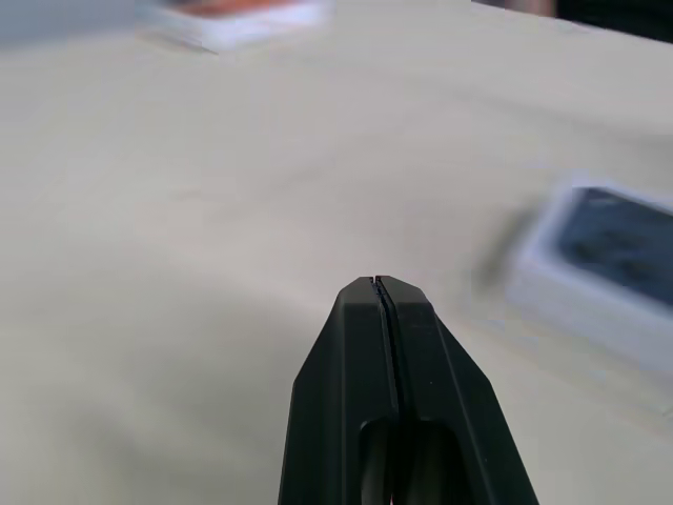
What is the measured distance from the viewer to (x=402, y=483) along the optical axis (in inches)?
2.48

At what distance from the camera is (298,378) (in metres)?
0.07

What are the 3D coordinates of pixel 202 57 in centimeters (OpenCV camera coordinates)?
(-12.8, -18.8, 39.1)

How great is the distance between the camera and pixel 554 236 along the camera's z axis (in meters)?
0.19

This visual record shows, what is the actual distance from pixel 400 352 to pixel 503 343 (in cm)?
12.2

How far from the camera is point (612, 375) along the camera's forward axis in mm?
161

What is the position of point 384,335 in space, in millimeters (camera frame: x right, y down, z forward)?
(8, 14, 70)

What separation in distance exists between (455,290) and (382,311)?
0.12m

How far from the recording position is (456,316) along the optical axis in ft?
0.59

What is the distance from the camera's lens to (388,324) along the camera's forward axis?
0.238 feet

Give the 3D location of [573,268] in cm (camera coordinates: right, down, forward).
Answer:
(10.1, 0.6, 17.4)

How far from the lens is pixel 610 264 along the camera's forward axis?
0.576 feet

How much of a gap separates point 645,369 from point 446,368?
0.15m

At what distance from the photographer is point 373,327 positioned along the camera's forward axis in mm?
71

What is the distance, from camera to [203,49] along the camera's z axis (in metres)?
0.40
